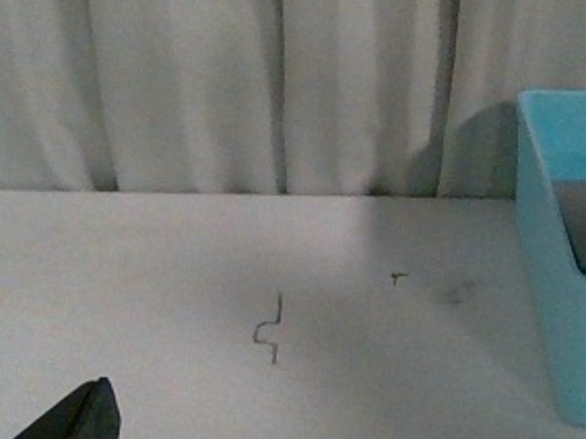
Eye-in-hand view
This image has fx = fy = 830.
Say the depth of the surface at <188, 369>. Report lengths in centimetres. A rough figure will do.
50 centimetres
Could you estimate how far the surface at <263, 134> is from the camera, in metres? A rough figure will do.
0.63 metres
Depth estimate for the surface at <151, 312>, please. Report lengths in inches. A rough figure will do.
21 inches
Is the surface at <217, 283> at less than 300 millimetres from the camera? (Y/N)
N
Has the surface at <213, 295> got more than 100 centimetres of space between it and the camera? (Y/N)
N
